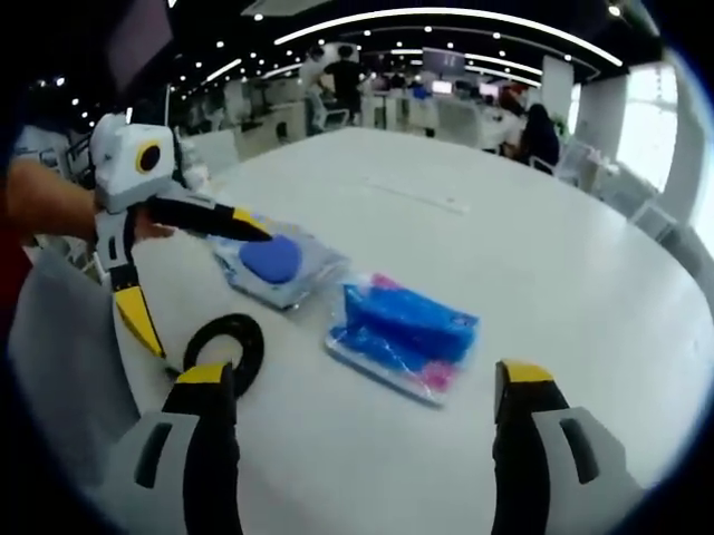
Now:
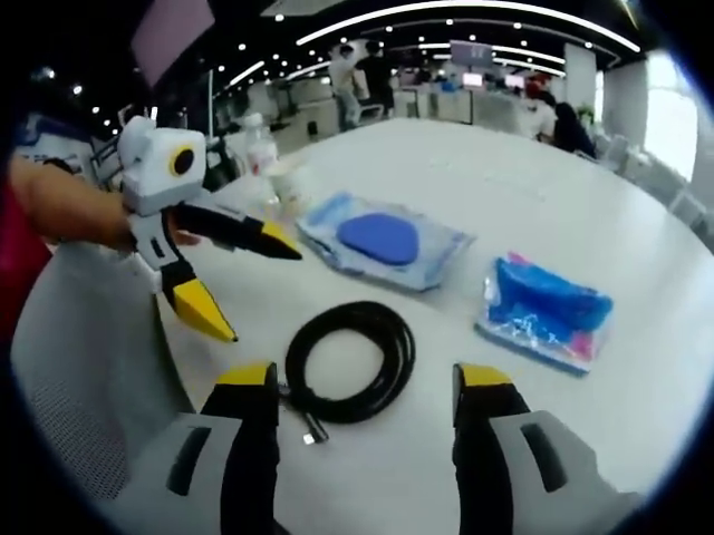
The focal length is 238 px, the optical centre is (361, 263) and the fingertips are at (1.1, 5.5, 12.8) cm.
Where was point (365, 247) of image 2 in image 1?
[255, 267]
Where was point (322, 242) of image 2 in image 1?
[225, 260]
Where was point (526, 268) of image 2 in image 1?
[388, 292]
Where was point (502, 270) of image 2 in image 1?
[349, 295]
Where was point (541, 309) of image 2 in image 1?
[392, 335]
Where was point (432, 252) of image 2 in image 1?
[304, 273]
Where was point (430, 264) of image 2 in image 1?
[298, 285]
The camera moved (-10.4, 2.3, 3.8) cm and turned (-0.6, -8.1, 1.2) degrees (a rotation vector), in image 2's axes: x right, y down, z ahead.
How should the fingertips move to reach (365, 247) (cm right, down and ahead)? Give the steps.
Match in image 1: (255, 267)
Lens distortion: too large to triangulate
Depth by eye ≈ 27.6 cm
Right of the camera = (x - centre x) × depth / focal length = (365 - 361) × 27.6 / 238 = 0.5 cm
Down from the camera = (y - centre y) × depth / focal length = (247 - 263) × 27.6 / 238 = -1.9 cm
From the fingertips = (right, down, depth) - fingertips = (0.5, -1.9, 27.6) - (1.1, 5.5, 12.8) = (-0.6, -7.4, 14.8) cm
Is that point where the fingertips would close? no
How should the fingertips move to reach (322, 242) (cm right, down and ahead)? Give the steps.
Match in image 1: (225, 260)
Lens distortion: too large to triangulate
Depth by eye ≈ 29.0 cm
Right of the camera = (x - centre x) × depth / focal length = (322 - 361) × 29.0 / 238 = -4.8 cm
Down from the camera = (y - centre y) × depth / focal length = (242 - 263) × 29.0 / 238 = -2.6 cm
From the fingertips = (right, down, depth) - fingertips = (-4.8, -2.6, 29.0) - (1.1, 5.5, 12.8) = (-5.9, -8.1, 16.2) cm
Is that point where the fingertips would close? no
